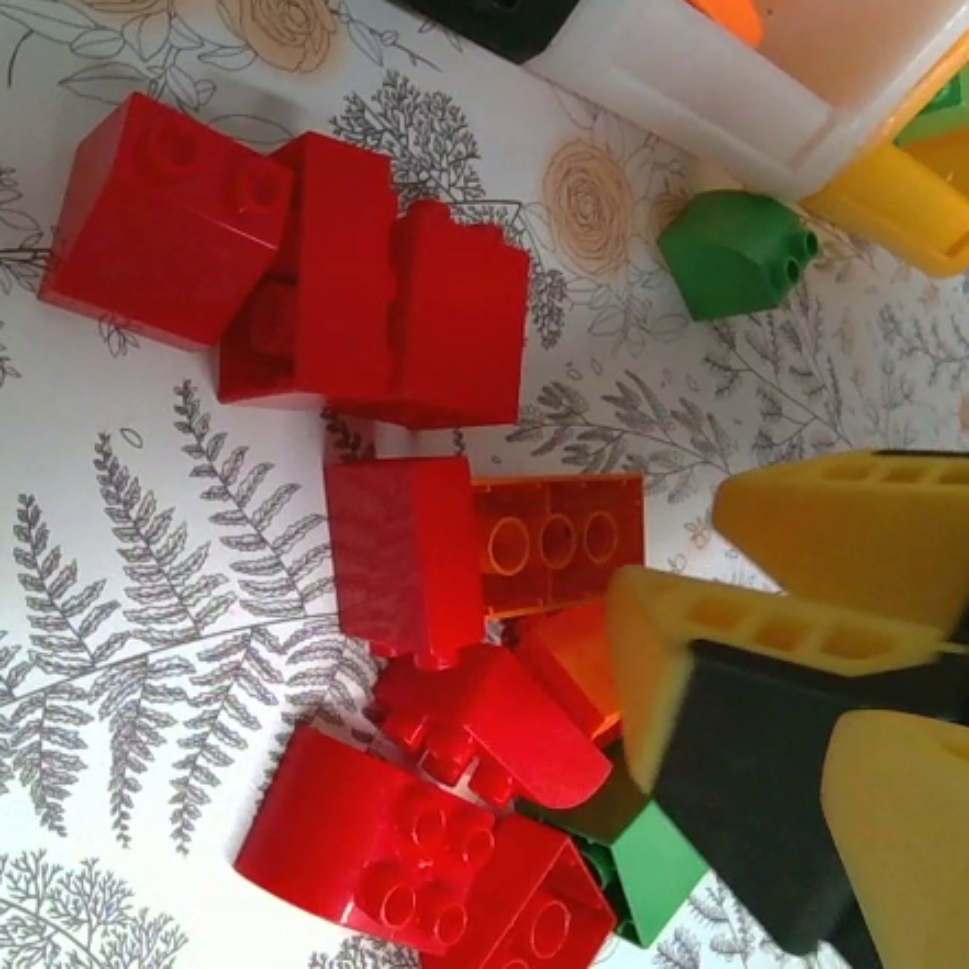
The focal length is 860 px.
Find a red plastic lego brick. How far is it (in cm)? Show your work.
Position in the image: (174, 212)
Edge pixels: (69, 190), (273, 258)
Apparent span = √((273 − 69)² + (258 − 190)²) = 215 px
Real span ≈ 3.8 cm
Distance = focal length × real span / apparent span = 860 × 3.8 / 215 = 15.2 cm
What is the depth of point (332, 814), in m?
0.173
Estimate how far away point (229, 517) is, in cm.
17.7
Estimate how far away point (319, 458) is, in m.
0.191
